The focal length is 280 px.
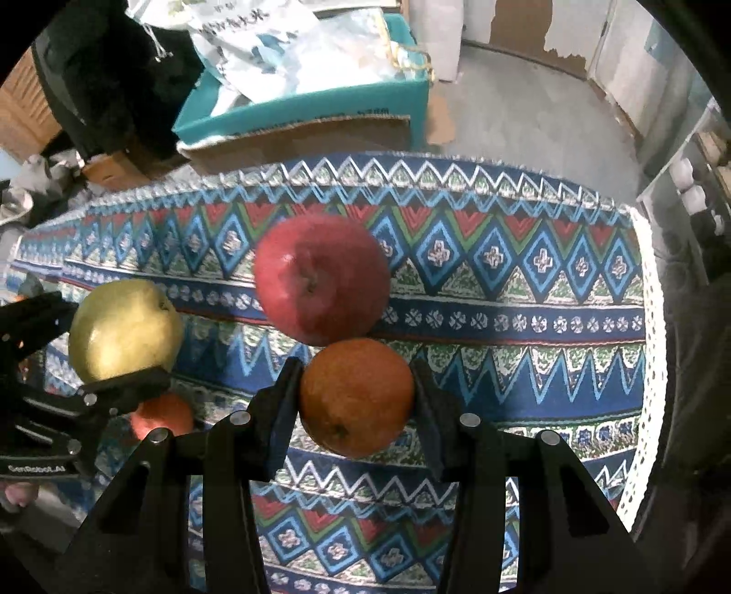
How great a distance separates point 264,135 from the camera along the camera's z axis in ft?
1.04

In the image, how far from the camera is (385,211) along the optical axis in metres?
0.18

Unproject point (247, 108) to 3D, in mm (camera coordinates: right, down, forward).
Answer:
(-130, -229, 273)

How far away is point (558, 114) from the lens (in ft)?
2.18

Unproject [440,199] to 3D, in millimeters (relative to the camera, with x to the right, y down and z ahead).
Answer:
(57, -63, 172)

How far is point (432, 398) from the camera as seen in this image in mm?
89

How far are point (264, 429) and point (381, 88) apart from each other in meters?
0.34

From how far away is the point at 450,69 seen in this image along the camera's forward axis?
686 mm

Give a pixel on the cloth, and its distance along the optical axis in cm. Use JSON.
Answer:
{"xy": [525, 274], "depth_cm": 15.9}

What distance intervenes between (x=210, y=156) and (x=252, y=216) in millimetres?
266

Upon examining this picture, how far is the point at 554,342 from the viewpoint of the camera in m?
0.15

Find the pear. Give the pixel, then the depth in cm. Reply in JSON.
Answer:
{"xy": [123, 329], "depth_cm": 10.3}

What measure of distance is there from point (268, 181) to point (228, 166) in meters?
0.26

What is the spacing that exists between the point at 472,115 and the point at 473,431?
91.3cm

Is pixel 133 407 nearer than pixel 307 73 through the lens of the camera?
Yes

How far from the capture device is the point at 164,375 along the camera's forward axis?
117 mm

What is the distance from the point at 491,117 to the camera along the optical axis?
2.212 feet

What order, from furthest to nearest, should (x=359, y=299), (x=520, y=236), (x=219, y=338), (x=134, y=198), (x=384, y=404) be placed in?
(x=134, y=198)
(x=219, y=338)
(x=520, y=236)
(x=359, y=299)
(x=384, y=404)

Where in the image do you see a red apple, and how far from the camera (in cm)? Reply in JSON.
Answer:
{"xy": [320, 279], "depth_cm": 12.2}

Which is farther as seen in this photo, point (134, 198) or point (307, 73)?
point (307, 73)
